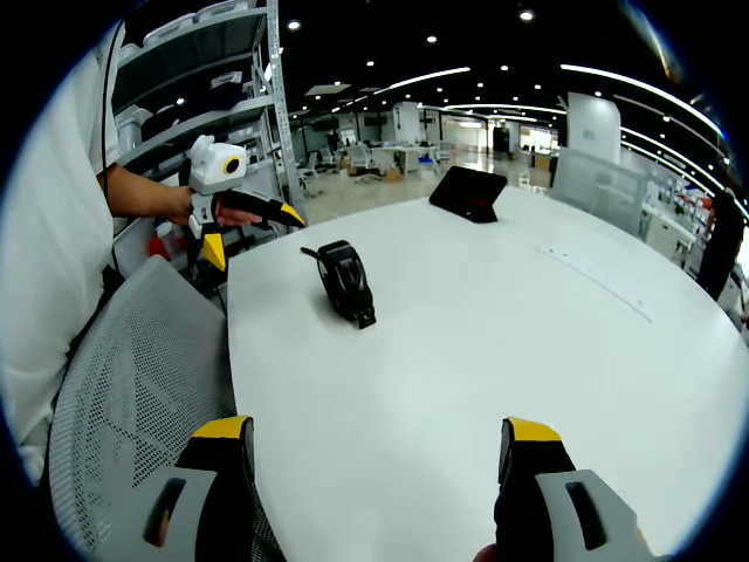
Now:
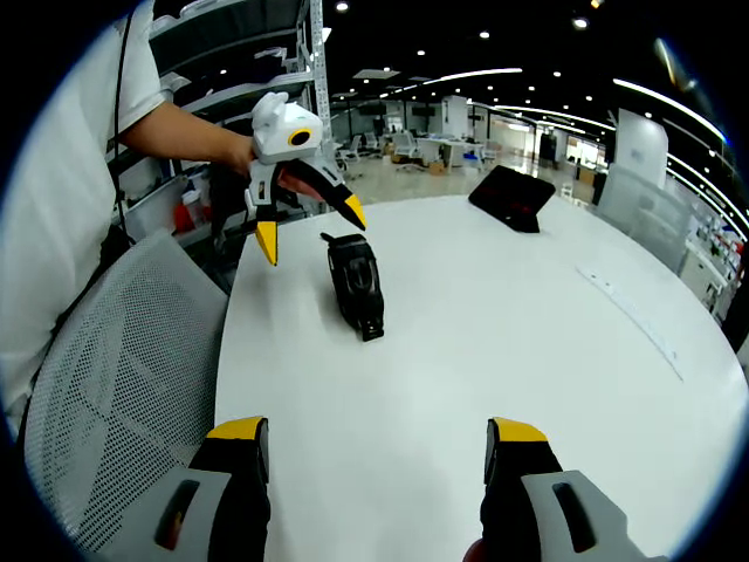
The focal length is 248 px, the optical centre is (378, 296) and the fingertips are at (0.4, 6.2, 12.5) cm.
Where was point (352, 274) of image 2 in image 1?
[344, 272]
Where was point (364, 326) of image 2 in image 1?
[359, 315]
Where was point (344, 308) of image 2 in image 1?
[338, 303]
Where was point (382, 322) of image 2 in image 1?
[373, 311]
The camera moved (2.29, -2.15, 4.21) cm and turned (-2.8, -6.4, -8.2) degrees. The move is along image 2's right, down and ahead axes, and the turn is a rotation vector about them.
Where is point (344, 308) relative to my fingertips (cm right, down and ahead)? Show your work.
In image 1: (338, 303)
Lens distortion: small
Without the rotation = (338, 303) rotated by (2.8, 6.4, 8.2) degrees = (366, 287)
Disparity in x = 366 - 344 = 22 px
Pixels from centre = 366 - 378 = -12 px
Depth = (focal length * move right - pixels from centre * move ahead) / disparity = (248 * 2.29 - (-12) * 4.21) / 22 = (567.92 - (-50.52)) / 22 = 618.44 / 22 = 28.1 cm
Right of the camera = (x - centre x) * depth / focal length = (344 - 378) * 28.1 / 248 = -3.9 cm
Down from the camera = (y - centre y) * depth / focal length = (308 - 296) * 28.1 / 248 = 1.4 cm
Offset = (right, down, depth) - fingertips = (-3.9, 1.4, 28.1) - (0.4, 6.2, 12.5) = (-4.3, -4.8, 15.6) cm
Between the fingers? no
